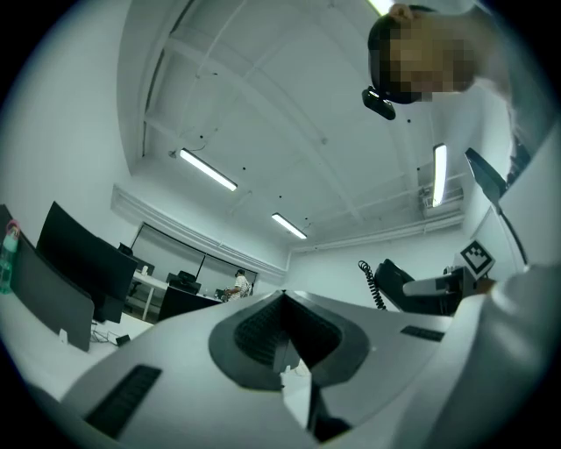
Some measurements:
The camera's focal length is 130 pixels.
<question>What distance is the spot at (173, 176) from the camera at?</question>
<answer>2.84 m</answer>
<question>Which has the lower depth value, the spot at (345, 221) or the spot at (173, 197)?</question>
<answer>The spot at (173, 197)</answer>
<question>Work out which of the spot at (372, 236) and the spot at (241, 124) is closer to the camera.</question>
<answer>The spot at (241, 124)</answer>
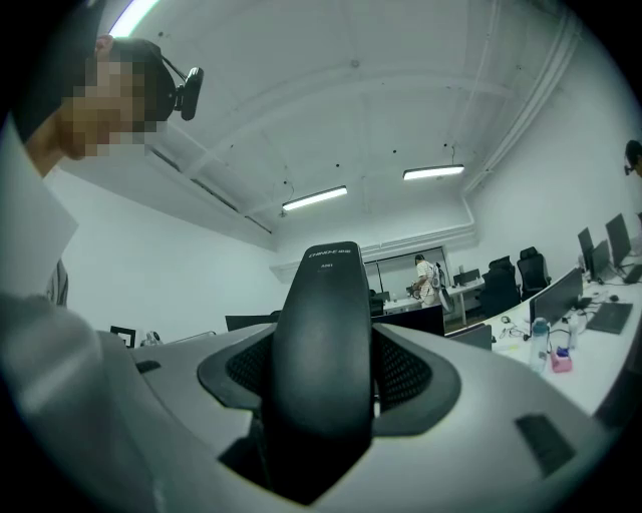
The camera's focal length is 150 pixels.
<question>What distance is the spot at (266, 240) from the camera at?</question>
<answer>4.15 m</answer>
<question>Which has the lower depth value, the spot at (209, 210) or the spot at (324, 140)?</question>
<answer>The spot at (324, 140)</answer>
<question>Work out which of the spot at (387, 157) and the spot at (212, 284) is closer to the camera.</question>
<answer>The spot at (212, 284)</answer>
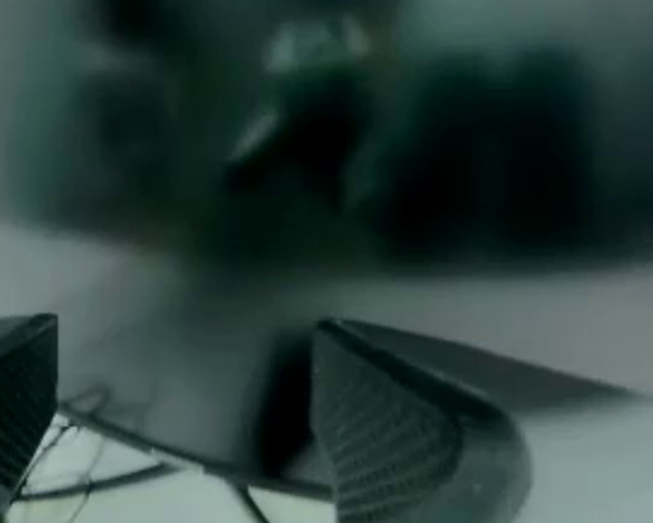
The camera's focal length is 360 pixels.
<question>What distance is the spot at (242, 10) from the camera at?</question>
<answer>0.15 m</answer>
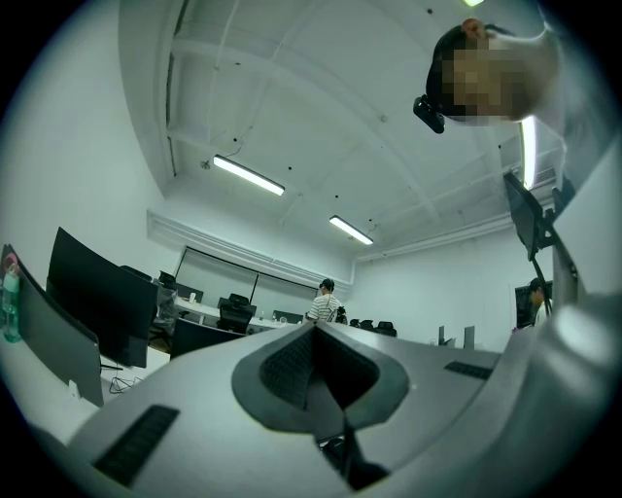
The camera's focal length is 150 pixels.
<question>What distance is the spot at (441, 252) from the camera at?</question>
<answer>2.65 m</answer>
